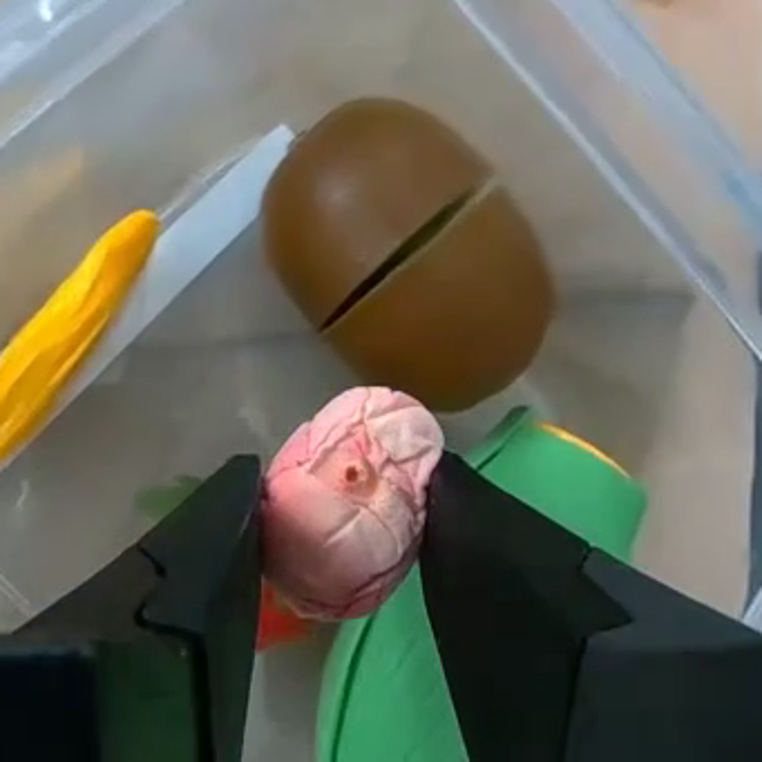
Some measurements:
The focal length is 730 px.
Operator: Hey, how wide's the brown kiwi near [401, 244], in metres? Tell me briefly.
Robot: Around 0.045 m across.
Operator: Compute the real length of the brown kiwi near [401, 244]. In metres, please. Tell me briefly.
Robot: Best guess, 0.065 m.
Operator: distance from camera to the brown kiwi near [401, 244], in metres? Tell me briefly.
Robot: About 0.136 m from the camera.
